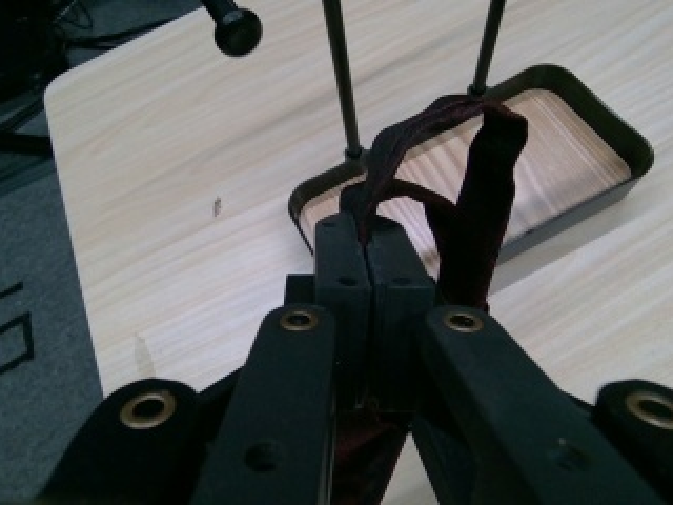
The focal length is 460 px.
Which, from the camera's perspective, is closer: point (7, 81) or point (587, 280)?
point (587, 280)

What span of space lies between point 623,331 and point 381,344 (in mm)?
224

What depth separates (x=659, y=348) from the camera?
0.247 metres

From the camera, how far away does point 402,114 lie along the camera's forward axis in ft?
1.110

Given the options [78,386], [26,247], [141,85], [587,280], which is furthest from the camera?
[26,247]

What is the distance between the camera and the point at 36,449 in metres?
0.905

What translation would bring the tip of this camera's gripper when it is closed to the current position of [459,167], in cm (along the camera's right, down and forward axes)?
(7.2, -6.2, 18.4)

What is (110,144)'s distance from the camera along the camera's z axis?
1.216 ft

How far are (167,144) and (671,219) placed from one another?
352 mm

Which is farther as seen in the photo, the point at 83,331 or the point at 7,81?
the point at 7,81

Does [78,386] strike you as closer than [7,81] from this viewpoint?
Yes

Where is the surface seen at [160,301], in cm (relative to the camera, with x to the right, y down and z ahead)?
(-11.8, 3.3, 30.1)

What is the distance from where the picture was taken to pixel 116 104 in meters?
0.390

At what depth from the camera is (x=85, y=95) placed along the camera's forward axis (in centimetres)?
40.1

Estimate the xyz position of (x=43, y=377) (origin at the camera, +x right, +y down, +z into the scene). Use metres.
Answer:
(-0.642, 0.274, 0.968)

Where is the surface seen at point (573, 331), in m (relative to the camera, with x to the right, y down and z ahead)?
(0.131, 0.044, 0.257)

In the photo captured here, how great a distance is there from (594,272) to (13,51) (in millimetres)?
1567

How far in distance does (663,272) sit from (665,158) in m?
0.079

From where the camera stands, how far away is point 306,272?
0.294 metres

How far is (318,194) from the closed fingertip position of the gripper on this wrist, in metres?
0.193

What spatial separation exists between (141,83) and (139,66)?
23 millimetres

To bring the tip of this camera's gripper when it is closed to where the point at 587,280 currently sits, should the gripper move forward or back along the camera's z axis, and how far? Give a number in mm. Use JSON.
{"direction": "forward", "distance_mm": 154}

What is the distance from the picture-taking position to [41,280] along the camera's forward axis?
1075 millimetres

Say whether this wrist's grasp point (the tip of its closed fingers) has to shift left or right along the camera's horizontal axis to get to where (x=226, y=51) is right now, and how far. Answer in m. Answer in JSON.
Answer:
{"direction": "left", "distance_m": 0.038}

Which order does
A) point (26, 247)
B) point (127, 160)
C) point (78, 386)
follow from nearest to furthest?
point (127, 160), point (78, 386), point (26, 247)

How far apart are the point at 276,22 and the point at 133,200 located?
0.667 feet

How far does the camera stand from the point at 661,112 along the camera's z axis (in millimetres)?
306
